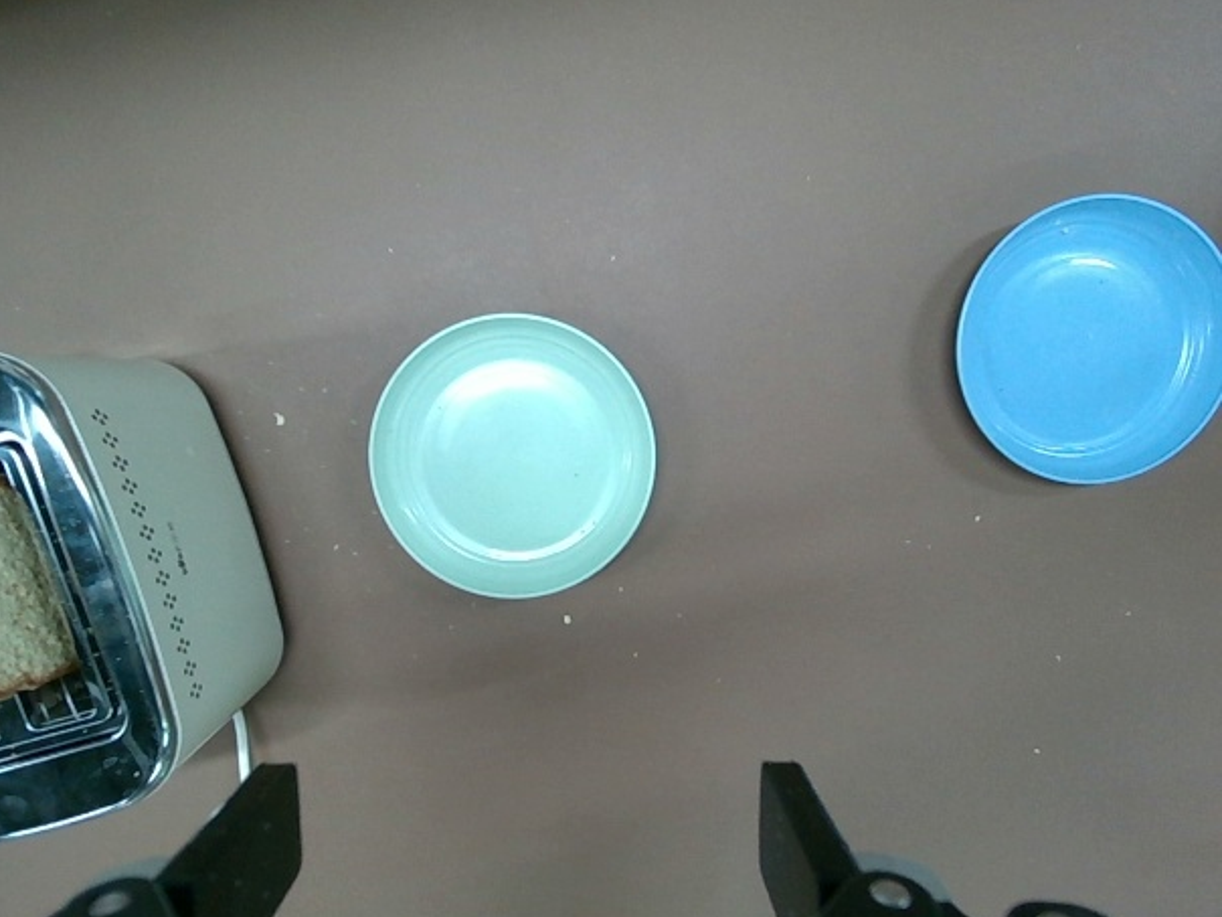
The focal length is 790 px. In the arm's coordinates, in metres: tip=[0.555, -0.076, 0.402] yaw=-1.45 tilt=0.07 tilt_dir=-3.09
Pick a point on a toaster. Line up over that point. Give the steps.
Toaster: pixel (114, 452)
Where the gripper would land: (569, 482)
Error right in the picture ~ -0.243 m
Error up in the picture ~ 0.042 m
Picture right, in the arm's axes = (cos(yaw), sin(yaw)) = (cos(-1.45), sin(-1.45)) = (0.121, -0.993)
Picture up, in the arm's axes = (-sin(yaw), cos(yaw)) = (0.993, 0.121)
Move = error right * picture right + error up * picture up = -0.243 * (0.121, -0.993) + 0.042 * (0.993, 0.121) = (0.012, 0.246) m
Target = tip + move = (0.555, -0.076) + (0.012, 0.246) = (0.567, 0.170) m
Length of the move = sqrt(0.012**2 + 0.246**2) = 0.246 m
Lined up to begin with (within 0.02 m)? 0.246 >= 0.02, so no
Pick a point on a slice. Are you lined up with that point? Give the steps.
Slice: pixel (1, 640)
Where the gripper would land: (569, 482)
Error right in the picture ~ -0.273 m
Error up in the picture ~ -0.043 m
Picture right, in the arm's axes = (cos(yaw), sin(yaw)) = (cos(-1.45), sin(-1.45)) = (0.121, -0.993)
Picture up, in the arm's axes = (-sin(yaw), cos(yaw)) = (0.993, 0.121)
Move = error right * picture right + error up * picture up = -0.273 * (0.121, -0.993) + (-0.043) * (0.993, 0.121) = (-0.076, 0.266) m
Target = tip + move = (0.555, -0.076) + (-0.076, 0.266) = (0.479, 0.190) m
Length of the move = sqrt((-0.076)**2 + 0.266**2) = 0.277 m
Lined up (within 0.02 m)? 0.277 >= 0.02, so no
